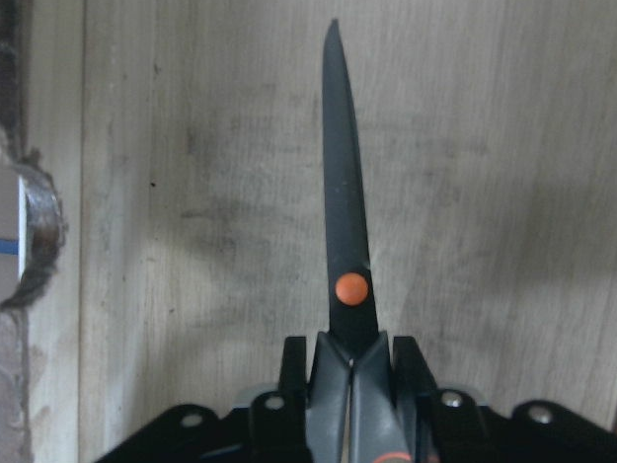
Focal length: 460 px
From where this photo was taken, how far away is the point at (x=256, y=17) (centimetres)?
~17.5 centimetres
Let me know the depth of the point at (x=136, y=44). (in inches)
~6.5 inches
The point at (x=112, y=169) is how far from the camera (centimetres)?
~15.5 centimetres
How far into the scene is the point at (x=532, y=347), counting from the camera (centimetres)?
~19.8 centimetres
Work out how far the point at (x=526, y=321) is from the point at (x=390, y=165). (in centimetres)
~9.1 centimetres
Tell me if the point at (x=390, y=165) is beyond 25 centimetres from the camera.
no
